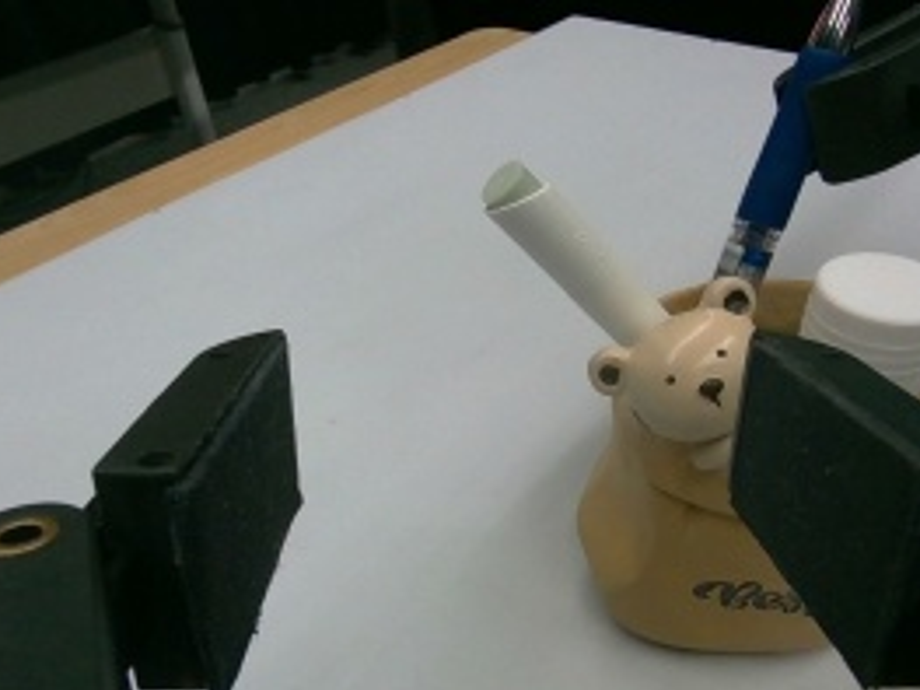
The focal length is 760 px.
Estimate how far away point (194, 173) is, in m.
0.503
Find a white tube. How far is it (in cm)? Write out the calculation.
Position in the image: (578, 264)
Opposite edges: (549, 276), (593, 232)
Size in the image = √((593 - 549)² + (276 - 232)²) = 62 px
Real size ≈ 1.2 cm
Depth = focal length · real size / size in the image = 760 · 1.2 / 62 = 14.7 cm
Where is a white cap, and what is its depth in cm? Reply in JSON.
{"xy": [879, 306], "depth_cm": 14.5}
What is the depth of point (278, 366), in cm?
9.9
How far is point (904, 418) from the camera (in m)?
0.080
